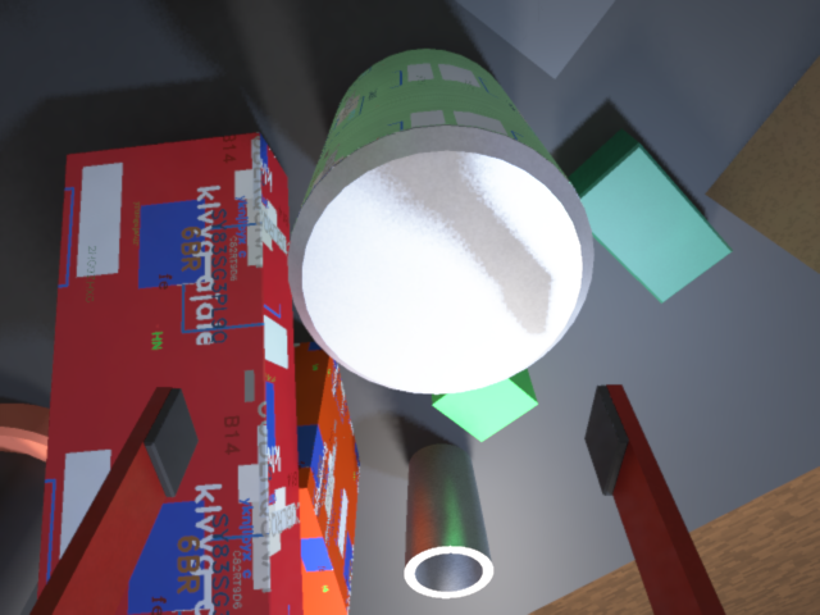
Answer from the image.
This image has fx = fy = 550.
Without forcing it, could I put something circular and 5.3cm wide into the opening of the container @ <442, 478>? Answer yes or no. No.
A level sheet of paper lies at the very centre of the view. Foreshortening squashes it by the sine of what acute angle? About 57°.
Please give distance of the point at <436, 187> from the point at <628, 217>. About 13.0cm.
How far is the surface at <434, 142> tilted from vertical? About 45°.
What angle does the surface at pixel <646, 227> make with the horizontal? About 0°.
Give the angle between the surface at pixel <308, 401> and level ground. About 90°.
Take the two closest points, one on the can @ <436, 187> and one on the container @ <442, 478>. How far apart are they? About 13.2cm.
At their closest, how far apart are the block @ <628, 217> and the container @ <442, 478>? About 13.6cm.
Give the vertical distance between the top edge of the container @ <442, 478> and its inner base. About 6.2cm.
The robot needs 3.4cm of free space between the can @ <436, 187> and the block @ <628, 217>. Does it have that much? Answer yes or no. No.
